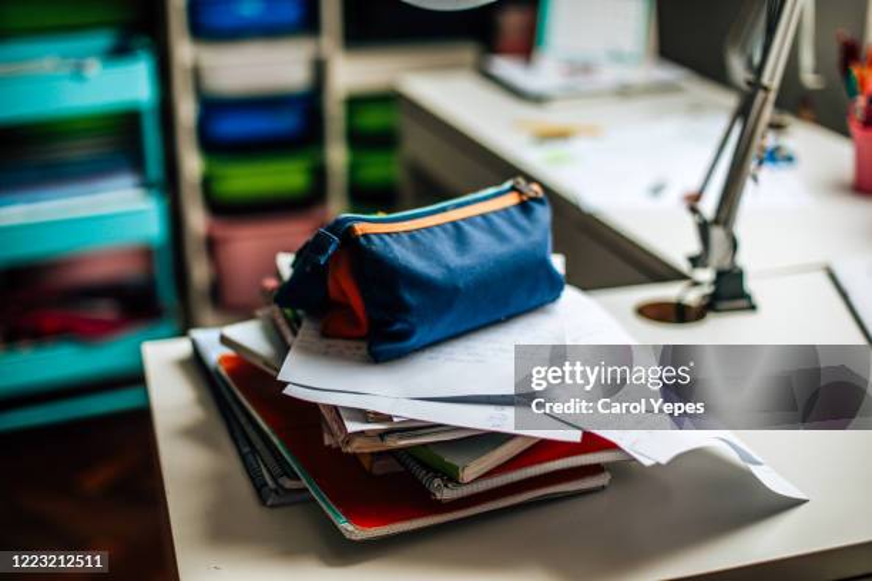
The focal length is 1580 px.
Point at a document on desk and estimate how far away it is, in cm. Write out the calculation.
Location: (450, 358)
Endpoints: (282, 380), (621, 329)
Size in pixels = √((621 - 282)² + (380 - 329)²) = 343 px
Physical size ≈ 25.0 cm
Depth = focal length · physical size / size in pixels = 1580 · 25.0 / 343 = 115.2 cm
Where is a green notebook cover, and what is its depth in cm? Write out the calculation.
Location: (463, 453)
Endpoints: (418, 460), (535, 440)
Size in pixels = √((535 - 418)² + (460 - 440)²) = 119 px
Physical size ≈ 8.1 cm
Depth = focal length · physical size / size in pixels = 1580 · 8.1 / 119 = 107.5 cm
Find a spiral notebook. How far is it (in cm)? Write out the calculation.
Location: (365, 489)
Endpoints: (222, 372), (604, 486)
Size in pixels = √((604 - 222)² + (486 - 372)²) = 399 px
Physical size ≈ 27.8 cm
Depth = focal length · physical size / size in pixels = 1580 · 27.8 / 399 = 110.1 cm
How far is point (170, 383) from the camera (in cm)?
125.8
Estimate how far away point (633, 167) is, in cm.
173.9
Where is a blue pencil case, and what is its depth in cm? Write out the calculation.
Location: (426, 271)
Endpoints: (278, 302), (549, 242)
Size in pixels = √((549 - 278)² + (302 - 242)²) = 278 px
Physical size ≈ 20.4 cm
Depth = focal length · physical size / size in pixels = 1580 · 20.4 / 278 = 115.9 cm
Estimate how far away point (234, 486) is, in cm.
112.5
